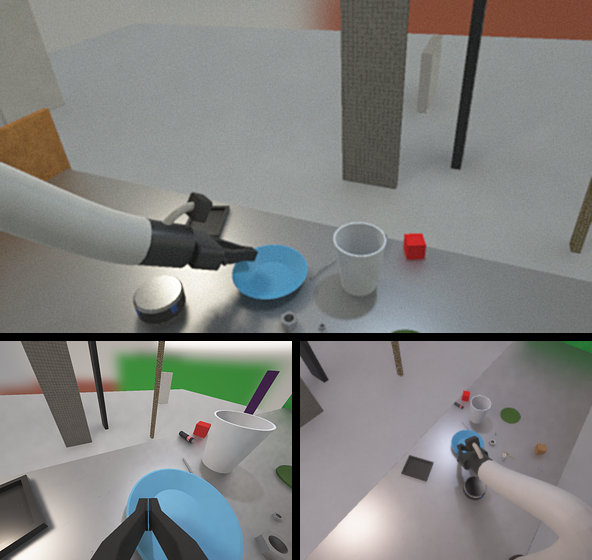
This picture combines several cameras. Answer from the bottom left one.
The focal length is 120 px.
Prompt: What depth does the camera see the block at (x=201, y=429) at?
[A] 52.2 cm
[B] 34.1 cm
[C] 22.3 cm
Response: [B] 34.1 cm

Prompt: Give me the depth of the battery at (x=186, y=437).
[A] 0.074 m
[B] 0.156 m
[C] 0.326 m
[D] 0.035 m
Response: [C] 0.326 m

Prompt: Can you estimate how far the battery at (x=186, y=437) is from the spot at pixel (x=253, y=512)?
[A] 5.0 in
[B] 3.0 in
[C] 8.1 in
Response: [C] 8.1 in

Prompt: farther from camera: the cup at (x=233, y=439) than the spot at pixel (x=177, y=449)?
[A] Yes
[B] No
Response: [B] No

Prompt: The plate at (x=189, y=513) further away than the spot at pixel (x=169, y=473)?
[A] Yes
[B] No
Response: [B] No

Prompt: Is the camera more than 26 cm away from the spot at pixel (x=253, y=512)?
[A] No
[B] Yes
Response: [A] No

